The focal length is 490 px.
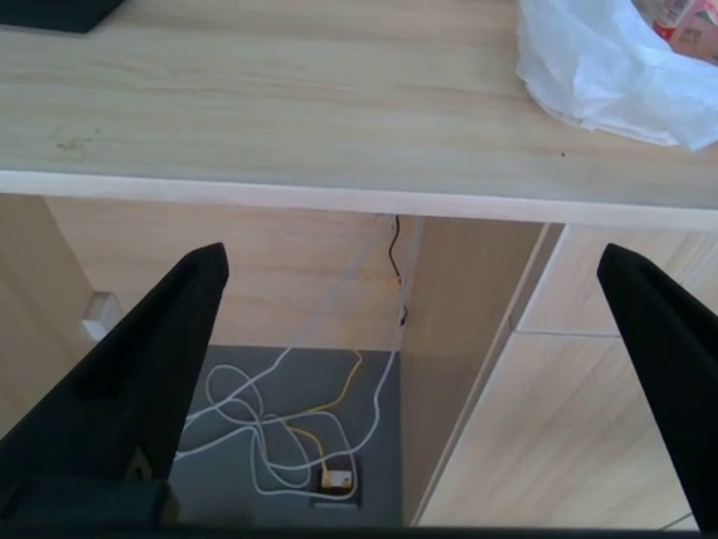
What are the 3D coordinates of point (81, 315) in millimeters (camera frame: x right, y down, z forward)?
(-595, 100, 1101)

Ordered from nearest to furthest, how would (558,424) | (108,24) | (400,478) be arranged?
(108,24), (558,424), (400,478)

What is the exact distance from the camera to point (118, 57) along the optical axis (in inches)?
17.00

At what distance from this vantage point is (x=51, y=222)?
38.43 inches

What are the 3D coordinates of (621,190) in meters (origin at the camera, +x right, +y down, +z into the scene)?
(0.185, -0.054, 0.332)

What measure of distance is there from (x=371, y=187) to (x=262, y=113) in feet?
0.39

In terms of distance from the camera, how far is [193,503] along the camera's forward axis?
108.6 cm

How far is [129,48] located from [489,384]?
46.5cm

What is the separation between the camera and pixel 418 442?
90.8 centimetres

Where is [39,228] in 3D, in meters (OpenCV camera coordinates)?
(-0.587, -0.076, 0.947)

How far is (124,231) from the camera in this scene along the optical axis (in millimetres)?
1007

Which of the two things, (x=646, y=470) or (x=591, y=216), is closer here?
(x=591, y=216)

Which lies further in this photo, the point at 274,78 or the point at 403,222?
the point at 403,222

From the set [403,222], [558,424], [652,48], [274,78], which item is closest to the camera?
[652,48]

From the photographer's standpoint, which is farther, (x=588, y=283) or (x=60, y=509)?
(x=588, y=283)

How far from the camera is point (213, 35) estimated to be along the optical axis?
46.5 cm

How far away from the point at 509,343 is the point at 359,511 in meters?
0.79

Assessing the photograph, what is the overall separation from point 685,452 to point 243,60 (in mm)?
436

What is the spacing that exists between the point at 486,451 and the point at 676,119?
0.47 m

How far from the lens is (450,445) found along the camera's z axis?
0.65m

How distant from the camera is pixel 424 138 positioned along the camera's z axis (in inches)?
14.38

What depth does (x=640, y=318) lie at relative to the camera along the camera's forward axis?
11.0 cm

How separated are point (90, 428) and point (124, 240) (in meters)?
1.04
